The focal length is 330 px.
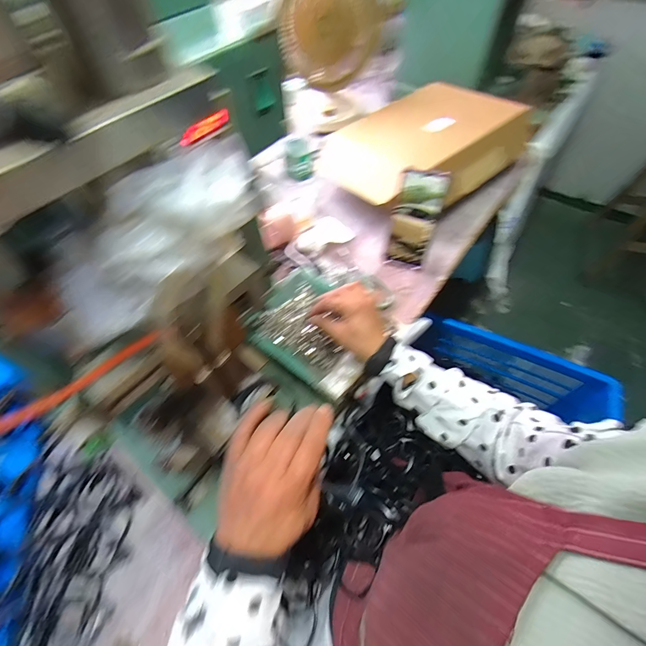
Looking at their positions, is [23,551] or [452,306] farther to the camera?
[452,306]

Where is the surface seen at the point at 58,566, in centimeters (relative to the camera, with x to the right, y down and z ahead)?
(-29.6, 27.2, 37.4)

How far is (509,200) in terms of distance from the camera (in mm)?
838

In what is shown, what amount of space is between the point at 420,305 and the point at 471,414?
0.25 metres

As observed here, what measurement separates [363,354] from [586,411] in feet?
2.94

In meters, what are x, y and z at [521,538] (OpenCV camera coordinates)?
(0.135, 0.147, 0.228)

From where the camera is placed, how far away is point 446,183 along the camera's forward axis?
1.807 ft

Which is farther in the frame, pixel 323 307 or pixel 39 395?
pixel 323 307

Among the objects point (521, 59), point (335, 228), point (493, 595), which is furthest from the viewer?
point (521, 59)

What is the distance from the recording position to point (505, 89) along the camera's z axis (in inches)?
40.13

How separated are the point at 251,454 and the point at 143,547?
0.877ft

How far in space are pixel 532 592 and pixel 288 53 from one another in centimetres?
100.7

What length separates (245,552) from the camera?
25.2cm

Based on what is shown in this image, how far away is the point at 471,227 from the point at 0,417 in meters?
0.77

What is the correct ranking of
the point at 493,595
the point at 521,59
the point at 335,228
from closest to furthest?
the point at 493,595 < the point at 335,228 < the point at 521,59

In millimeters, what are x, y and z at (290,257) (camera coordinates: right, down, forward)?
(-57, -114, 583)

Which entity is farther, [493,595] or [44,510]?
[44,510]

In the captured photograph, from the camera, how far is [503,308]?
1516 mm

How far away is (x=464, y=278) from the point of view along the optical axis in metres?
1.50

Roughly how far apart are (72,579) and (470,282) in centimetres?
154.7

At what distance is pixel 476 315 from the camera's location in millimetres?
1563

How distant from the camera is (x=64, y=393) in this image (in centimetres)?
19.6

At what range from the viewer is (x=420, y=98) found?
0.91 meters
